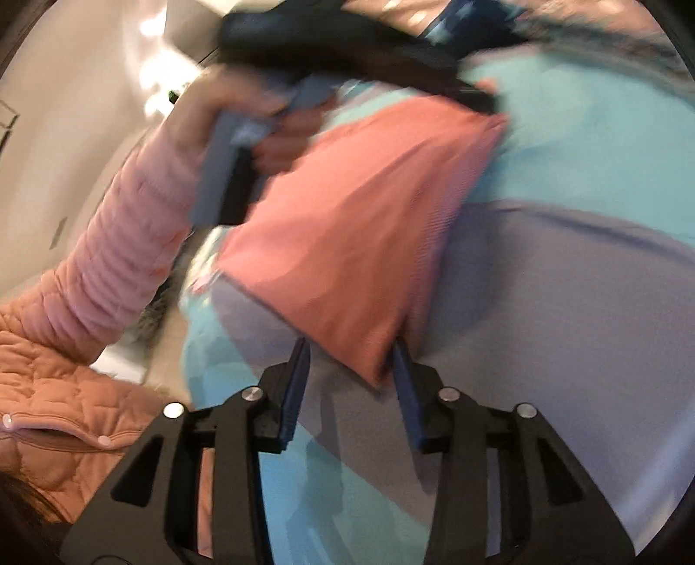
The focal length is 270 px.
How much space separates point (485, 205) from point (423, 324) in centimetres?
8.1

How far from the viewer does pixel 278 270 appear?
258 millimetres

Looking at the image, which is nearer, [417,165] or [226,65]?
[226,65]

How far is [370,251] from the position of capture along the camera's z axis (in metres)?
0.18

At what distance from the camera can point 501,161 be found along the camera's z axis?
0.489ft

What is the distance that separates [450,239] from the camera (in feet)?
0.49

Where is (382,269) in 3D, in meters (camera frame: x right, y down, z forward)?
(0.021, -0.004, 0.164)

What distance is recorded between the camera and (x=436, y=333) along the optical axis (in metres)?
0.13

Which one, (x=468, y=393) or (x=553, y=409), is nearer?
(x=553, y=409)

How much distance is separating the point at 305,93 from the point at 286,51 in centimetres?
2.3

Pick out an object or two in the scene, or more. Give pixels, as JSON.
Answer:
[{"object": "pink sleeve", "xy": [130, 243]}]

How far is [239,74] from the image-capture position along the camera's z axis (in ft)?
0.27

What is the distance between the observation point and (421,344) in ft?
0.43

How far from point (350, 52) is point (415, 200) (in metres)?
0.11

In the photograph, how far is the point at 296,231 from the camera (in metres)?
0.27

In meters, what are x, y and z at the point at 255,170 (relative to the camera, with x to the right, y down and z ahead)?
(-0.051, -0.058, 0.132)

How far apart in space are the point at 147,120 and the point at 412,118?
5123 millimetres
